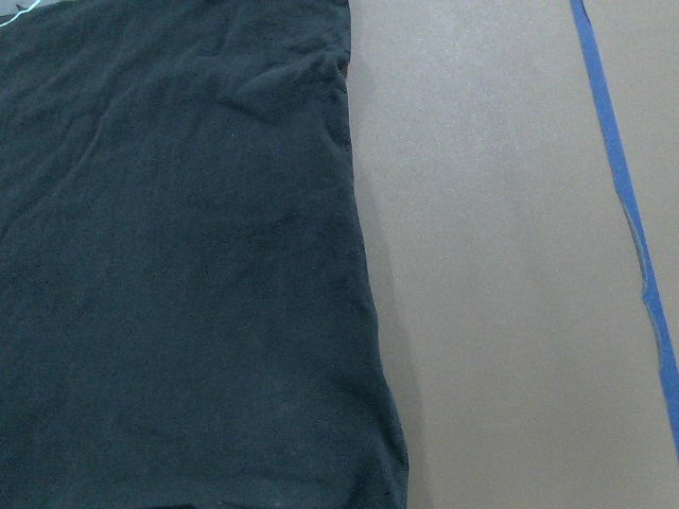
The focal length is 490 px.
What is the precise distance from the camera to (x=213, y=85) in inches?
13.47

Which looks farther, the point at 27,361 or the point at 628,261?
the point at 27,361

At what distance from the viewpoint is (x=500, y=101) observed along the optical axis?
0.313 meters

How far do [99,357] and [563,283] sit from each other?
27.5cm

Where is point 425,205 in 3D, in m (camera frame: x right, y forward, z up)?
(0.052, 0.300, 0.029)

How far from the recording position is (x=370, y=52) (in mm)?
337

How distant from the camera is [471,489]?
254 mm

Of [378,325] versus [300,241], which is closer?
[378,325]

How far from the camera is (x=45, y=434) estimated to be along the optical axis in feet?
0.929

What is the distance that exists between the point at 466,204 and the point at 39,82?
320 mm

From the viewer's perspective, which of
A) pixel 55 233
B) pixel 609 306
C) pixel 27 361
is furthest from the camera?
pixel 55 233

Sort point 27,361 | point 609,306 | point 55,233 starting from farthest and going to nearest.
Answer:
1. point 55,233
2. point 27,361
3. point 609,306

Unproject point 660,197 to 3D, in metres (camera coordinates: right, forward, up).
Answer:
(0.185, 0.283, 0.032)

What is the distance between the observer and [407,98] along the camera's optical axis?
0.323m

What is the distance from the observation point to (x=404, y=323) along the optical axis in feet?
0.925

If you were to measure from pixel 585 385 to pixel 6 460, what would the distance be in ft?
1.074

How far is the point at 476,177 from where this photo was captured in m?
0.301

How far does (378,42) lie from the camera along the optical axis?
1.109ft

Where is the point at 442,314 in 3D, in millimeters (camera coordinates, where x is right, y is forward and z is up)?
(58, 281, -35)

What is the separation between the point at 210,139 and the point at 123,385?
0.541 feet

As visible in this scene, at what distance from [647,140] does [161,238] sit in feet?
0.998

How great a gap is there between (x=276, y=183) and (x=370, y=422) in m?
0.155
